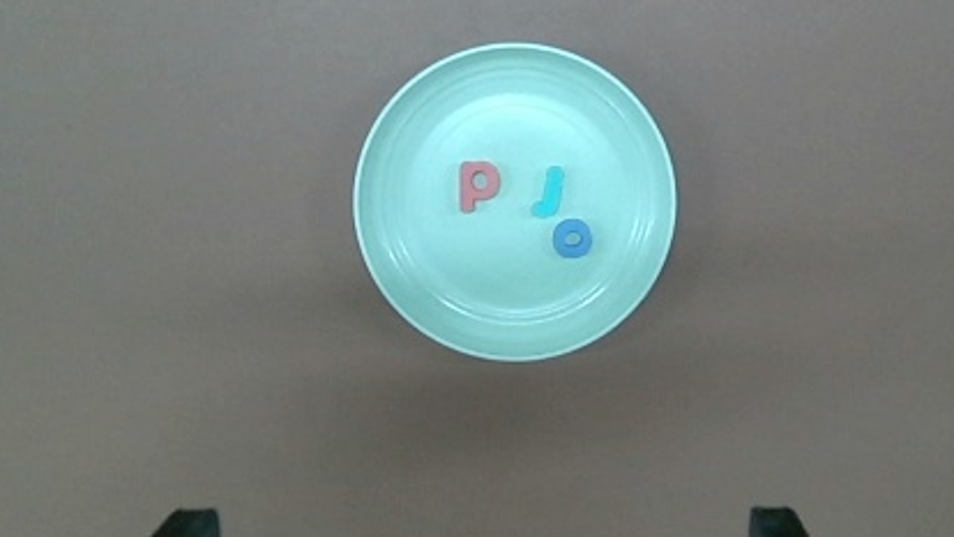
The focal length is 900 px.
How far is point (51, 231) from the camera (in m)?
0.565
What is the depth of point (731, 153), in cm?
57.5
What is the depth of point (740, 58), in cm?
56.8
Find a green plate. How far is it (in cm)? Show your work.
Location: (515, 190)
Endpoints: (356, 202), (676, 202)
Size in the image = 676 - 356 = 320 px
Real size ≈ 19.7 cm
Depth = focal length × real size / size in the image = 900 × 19.7 / 320 = 55.4 cm
